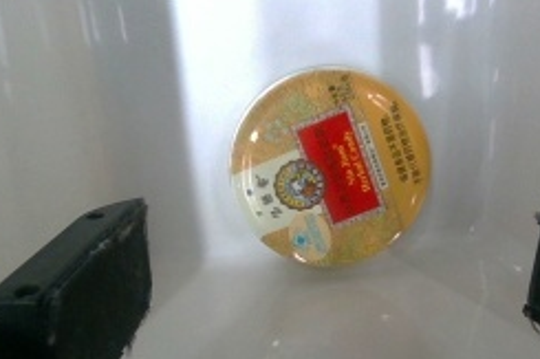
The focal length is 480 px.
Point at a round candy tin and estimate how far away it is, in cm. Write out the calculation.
Pixel: (329, 153)
Endpoints: (288, 77), (374, 251)
Size in pixels = sqrt((374 - 288)**2 + (251 - 77)**2) = 194 px
Physical size ~ 7.2 cm
Distance from the camera = focal length * physical size / size in pixels = 480 * 7.2 / 194 = 17.8 cm
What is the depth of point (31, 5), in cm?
16.9
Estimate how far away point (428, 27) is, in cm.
18.1
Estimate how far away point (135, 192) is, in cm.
19.5
